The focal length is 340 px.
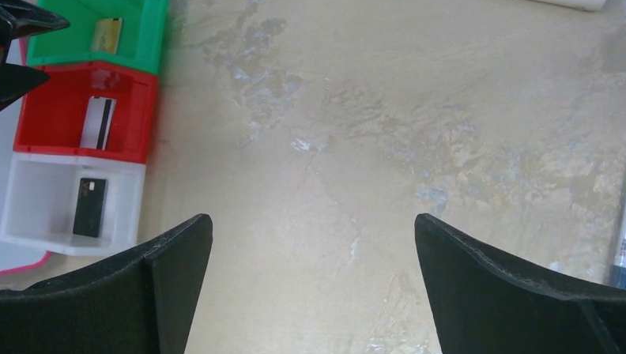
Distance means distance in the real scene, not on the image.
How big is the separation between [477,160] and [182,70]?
40.0 cm

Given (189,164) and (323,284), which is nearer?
(323,284)

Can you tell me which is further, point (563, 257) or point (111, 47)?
point (111, 47)

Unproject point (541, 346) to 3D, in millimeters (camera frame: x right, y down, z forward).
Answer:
(45, 33, 65)

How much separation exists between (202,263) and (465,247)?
98mm

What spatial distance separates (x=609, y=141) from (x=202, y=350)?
491mm

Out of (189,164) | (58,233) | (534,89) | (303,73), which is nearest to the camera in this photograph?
(534,89)

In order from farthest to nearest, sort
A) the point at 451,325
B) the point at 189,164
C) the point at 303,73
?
the point at 189,164, the point at 303,73, the point at 451,325

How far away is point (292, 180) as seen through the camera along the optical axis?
1.341 feet

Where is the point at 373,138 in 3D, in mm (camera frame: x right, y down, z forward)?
(67, -42, 382)

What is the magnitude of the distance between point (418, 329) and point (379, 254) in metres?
0.084

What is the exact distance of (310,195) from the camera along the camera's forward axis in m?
0.399

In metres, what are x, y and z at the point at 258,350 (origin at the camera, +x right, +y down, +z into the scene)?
(-0.064, 0.203, 0.396)

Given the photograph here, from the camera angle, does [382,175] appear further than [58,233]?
No

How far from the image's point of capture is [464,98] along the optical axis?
14.00 inches

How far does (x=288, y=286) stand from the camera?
0.393 metres

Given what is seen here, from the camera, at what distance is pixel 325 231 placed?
0.387 meters

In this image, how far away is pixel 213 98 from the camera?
1.515ft

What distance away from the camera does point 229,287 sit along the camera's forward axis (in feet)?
1.372

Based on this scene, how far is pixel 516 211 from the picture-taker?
0.326 m

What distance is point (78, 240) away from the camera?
0.466 m

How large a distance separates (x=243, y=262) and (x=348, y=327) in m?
0.145

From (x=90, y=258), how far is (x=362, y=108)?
441mm
